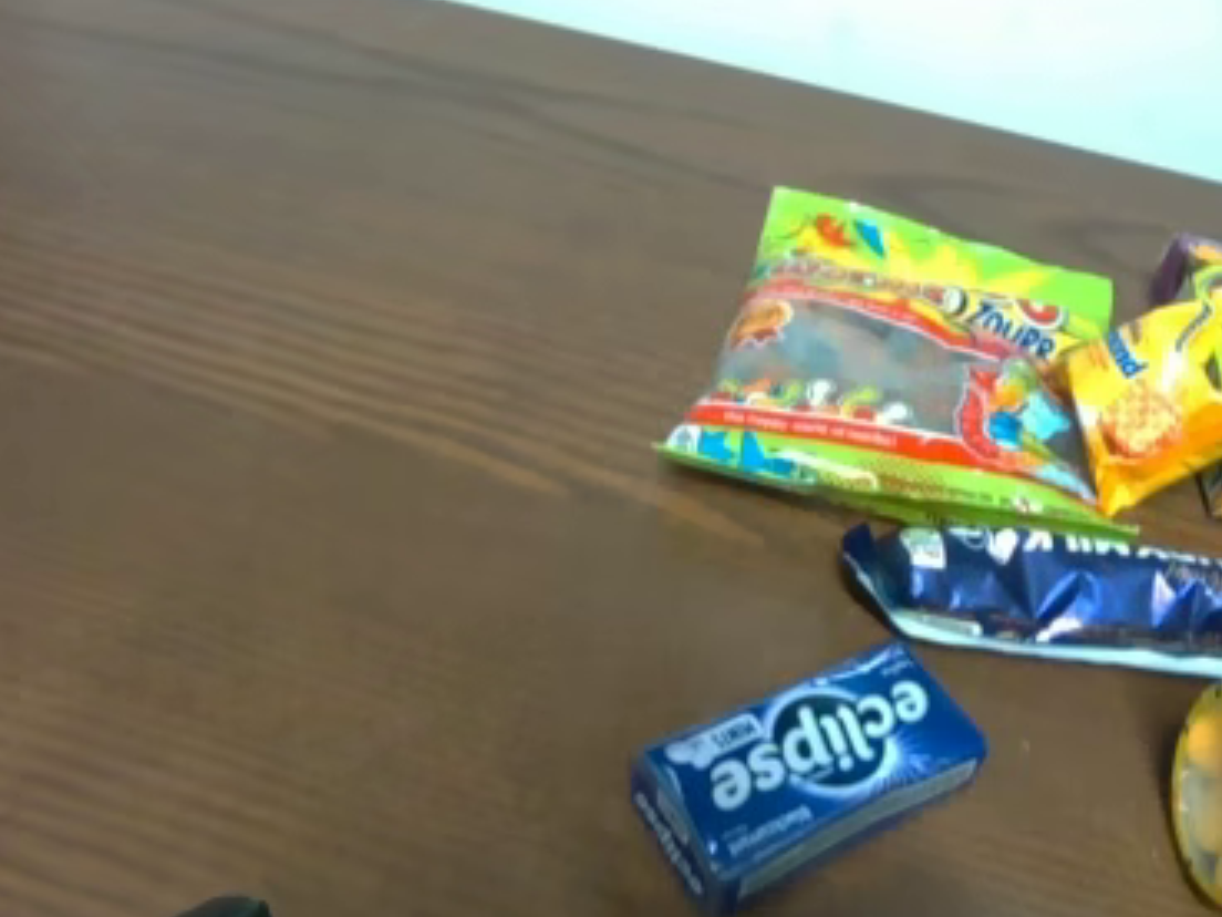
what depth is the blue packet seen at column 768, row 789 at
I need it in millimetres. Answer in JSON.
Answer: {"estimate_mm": 241}
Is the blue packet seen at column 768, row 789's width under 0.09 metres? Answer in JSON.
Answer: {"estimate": true}
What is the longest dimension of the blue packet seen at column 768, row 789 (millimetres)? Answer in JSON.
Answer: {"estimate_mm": 78}
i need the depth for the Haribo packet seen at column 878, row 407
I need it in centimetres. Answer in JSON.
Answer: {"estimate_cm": 33.7}
